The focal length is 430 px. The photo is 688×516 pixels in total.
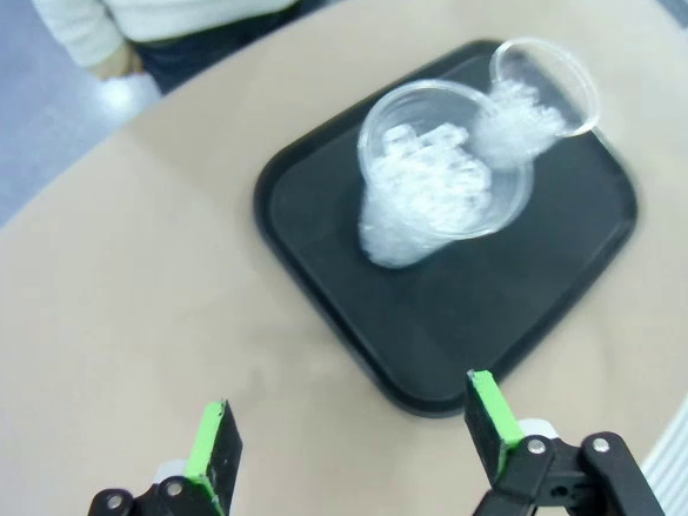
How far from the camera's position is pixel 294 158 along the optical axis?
0.358 metres

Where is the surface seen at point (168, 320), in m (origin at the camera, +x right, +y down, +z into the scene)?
(-0.143, 0.051, 0.327)

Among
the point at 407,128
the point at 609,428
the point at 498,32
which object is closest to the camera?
the point at 407,128

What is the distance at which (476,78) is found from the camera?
40.4cm

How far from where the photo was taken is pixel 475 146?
242mm

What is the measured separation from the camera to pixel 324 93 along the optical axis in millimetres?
388

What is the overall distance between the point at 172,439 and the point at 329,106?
0.325 metres

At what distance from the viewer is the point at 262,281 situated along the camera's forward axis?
340 millimetres

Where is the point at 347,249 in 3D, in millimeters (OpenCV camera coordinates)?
(3, -7, 351)

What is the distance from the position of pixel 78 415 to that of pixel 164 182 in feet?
0.725

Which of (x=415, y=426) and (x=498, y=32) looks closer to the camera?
(x=415, y=426)

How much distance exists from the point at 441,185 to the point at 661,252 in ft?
1.085

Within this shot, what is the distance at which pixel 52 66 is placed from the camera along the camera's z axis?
1243mm

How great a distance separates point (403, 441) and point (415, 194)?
7.91 inches

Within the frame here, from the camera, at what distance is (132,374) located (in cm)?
31.3

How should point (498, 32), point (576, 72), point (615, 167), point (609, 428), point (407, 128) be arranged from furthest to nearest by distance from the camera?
point (498, 32) > point (615, 167) > point (609, 428) > point (576, 72) > point (407, 128)

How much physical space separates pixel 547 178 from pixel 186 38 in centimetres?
45.5

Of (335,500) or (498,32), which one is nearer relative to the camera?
(335,500)

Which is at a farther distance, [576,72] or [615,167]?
[615,167]

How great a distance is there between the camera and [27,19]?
129.9 cm

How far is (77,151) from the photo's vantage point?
116.5cm

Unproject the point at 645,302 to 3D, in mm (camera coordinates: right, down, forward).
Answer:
(314, 47, 366)

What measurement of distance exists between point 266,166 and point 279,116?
0.206ft
